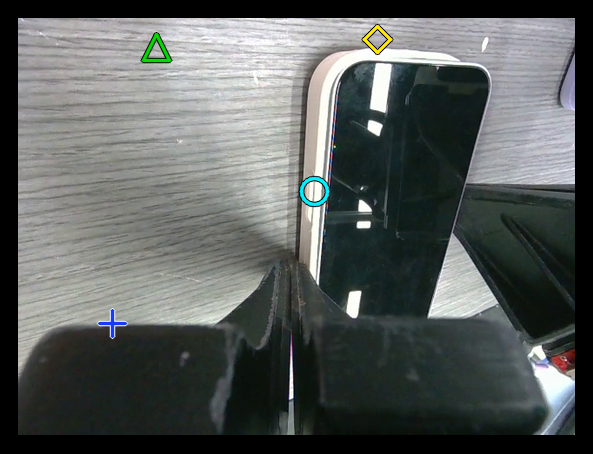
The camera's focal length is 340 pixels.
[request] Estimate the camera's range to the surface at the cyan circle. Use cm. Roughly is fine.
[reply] roughly 13 centimetres
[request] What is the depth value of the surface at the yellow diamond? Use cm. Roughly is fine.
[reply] roughly 13 centimetres
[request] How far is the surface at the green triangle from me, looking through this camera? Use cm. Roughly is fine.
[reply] roughly 10 centimetres
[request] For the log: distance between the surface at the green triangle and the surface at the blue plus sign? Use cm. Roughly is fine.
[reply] roughly 10 centimetres
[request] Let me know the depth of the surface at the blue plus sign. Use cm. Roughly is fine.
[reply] roughly 13 centimetres
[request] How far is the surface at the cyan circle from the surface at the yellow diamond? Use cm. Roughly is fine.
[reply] roughly 6 centimetres
